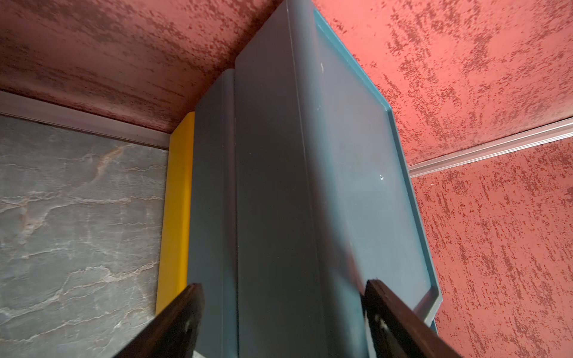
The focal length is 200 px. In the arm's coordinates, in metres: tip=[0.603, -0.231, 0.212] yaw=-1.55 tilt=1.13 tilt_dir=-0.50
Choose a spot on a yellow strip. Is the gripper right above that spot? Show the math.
Yellow strip: at (174, 259)
Where the gripper would land: (284, 291)
Error right in the picture ~ -0.004 m
Error up in the picture ~ 0.020 m
Picture right, in the arm's axes = (cos(yaw), sin(yaw)) = (cos(-1.55), sin(-1.55)) = (0.021, -1.000)
Picture up, in the arm's axes = (-sin(yaw), cos(yaw)) = (1.000, 0.021)
Move = error right * picture right + error up * picture up = -0.004 * (0.021, -1.000) + 0.020 * (1.000, 0.021) = (0.020, 0.004) m
New position = tip + move = (0.603, -0.231) + (0.020, 0.004) = (0.623, -0.227) m
Distance to move = sqrt(0.020**2 + 0.004**2) = 0.02040 m
Lined up (within 0.02 m)? 0.02040 >= 0.02, so no
